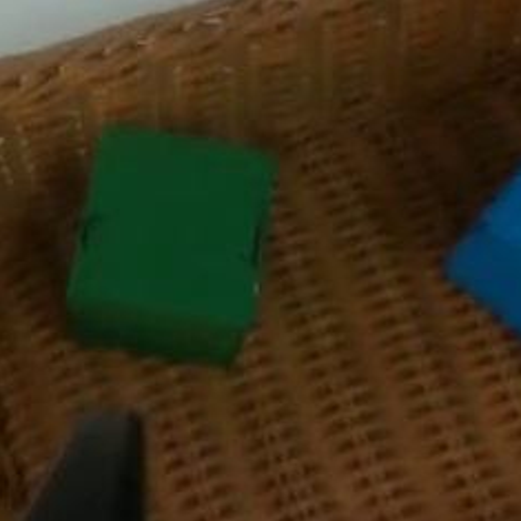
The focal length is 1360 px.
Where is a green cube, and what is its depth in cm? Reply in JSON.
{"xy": [171, 244], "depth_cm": 35.5}
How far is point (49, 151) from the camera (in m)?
0.393
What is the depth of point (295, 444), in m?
0.388
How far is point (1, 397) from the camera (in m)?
0.387
